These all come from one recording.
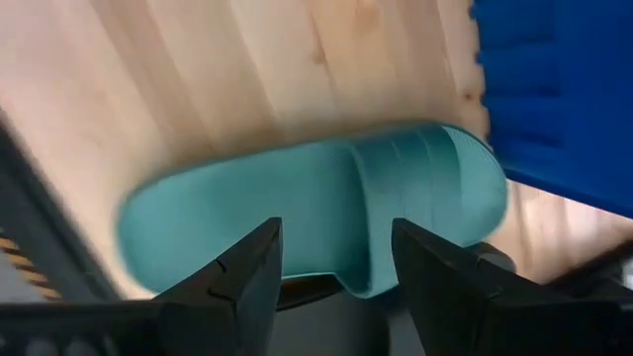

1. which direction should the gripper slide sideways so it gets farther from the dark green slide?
left
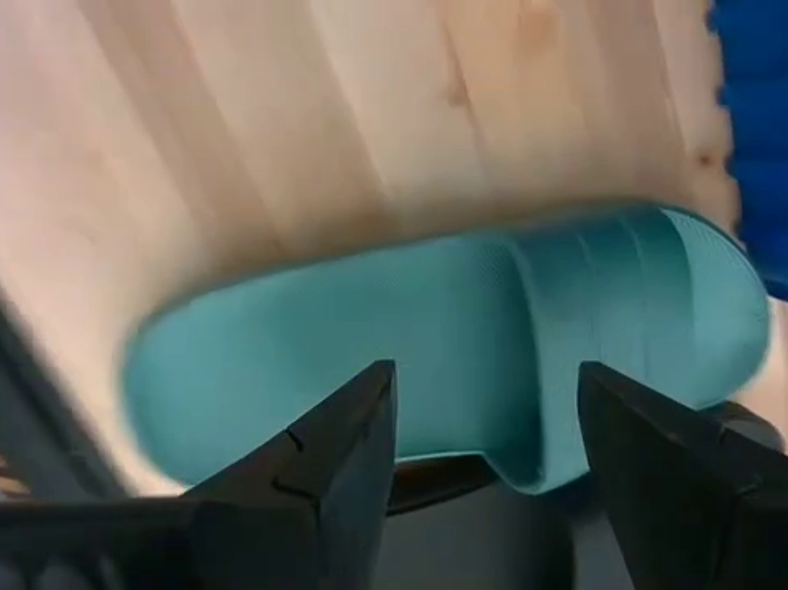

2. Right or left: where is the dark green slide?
right
